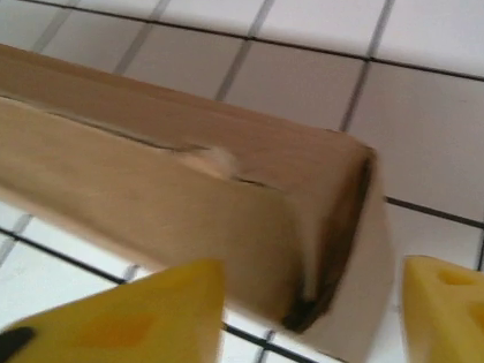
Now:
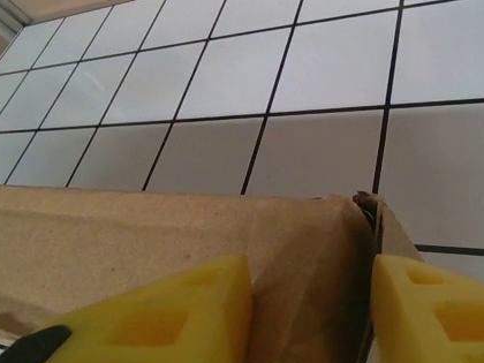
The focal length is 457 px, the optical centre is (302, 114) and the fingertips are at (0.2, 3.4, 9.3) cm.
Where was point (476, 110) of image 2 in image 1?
[451, 82]
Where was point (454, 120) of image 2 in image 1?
[429, 86]
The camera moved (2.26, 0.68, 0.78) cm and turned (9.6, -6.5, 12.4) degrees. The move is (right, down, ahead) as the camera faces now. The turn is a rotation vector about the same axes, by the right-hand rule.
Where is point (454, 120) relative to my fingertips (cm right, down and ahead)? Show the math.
Match in image 1: (429, 86)
Lens distortion: small
Corrected for the turn = (429, 86) rotated by (-9.6, 6.5, -12.4) degrees = (485, 129)
Disparity in x = 485 - 454 = 31 px
Pixels from centre = 485 - 302 = 183 px
Depth = (focal length · move right - pixels from centre · move ahead) / disparity = (457 · 2.26 - 183 · 0.78) / 31 = (1032.82 - 142.74) / 31 = 890.08 / 31 = 28.7 cm
Right of the camera = (x - centre x) · depth / focal length = (454 - 302) · 28.7 / 457 = 9.5 cm
Down from the camera = (y - centre y) · depth / focal length = (120 - 114) · 28.7 / 457 = 0.4 cm
Offset = (right, down, depth) - fingertips = (9.5, 0.4, 28.7) - (0.2, 3.4, 9.3) = (9.3, -3.0, 19.4) cm
Would the fingertips close on that exact spot? no
